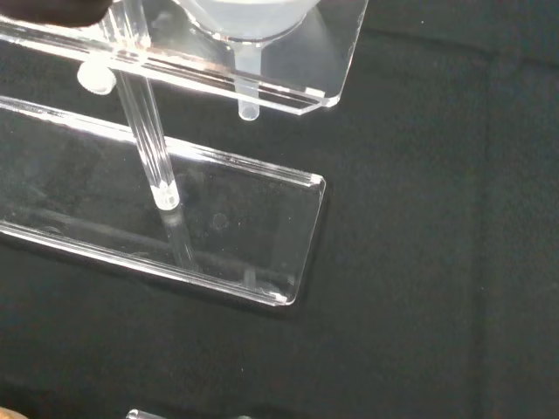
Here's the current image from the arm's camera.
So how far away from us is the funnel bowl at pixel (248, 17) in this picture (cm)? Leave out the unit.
16.5
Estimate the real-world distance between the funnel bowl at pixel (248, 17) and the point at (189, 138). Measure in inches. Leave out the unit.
9.0
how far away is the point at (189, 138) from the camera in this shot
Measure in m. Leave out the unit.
0.386
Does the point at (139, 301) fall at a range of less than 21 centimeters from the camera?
No.
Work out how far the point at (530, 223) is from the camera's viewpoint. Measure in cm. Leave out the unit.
36.8
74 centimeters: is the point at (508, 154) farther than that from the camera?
No.
